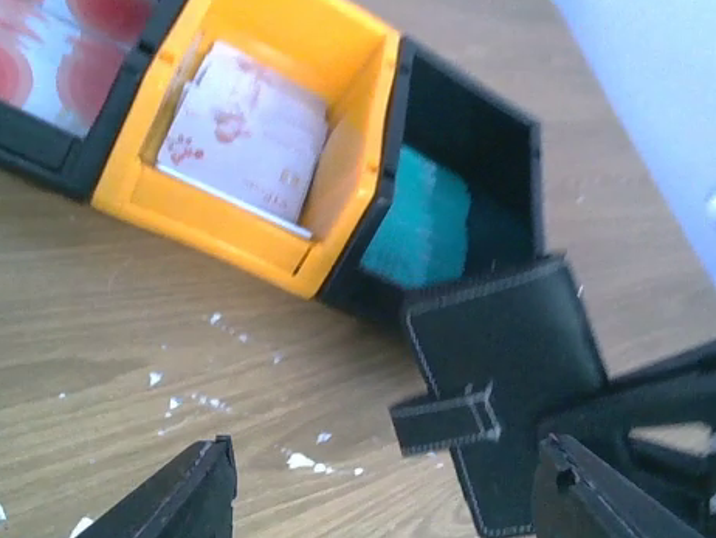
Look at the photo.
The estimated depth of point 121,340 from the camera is 29.5 centimetres.
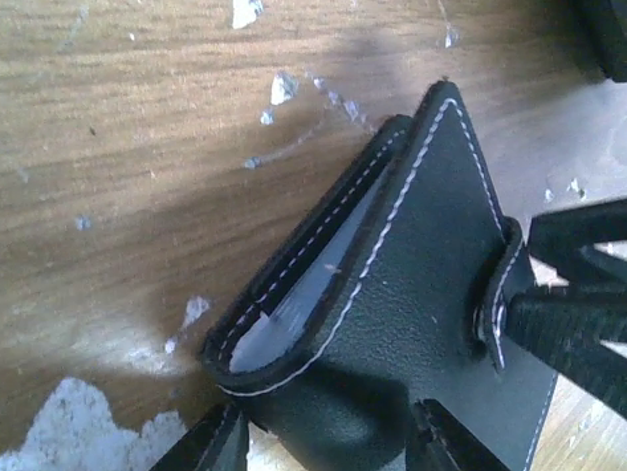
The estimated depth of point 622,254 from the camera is 25.9 centimetres.
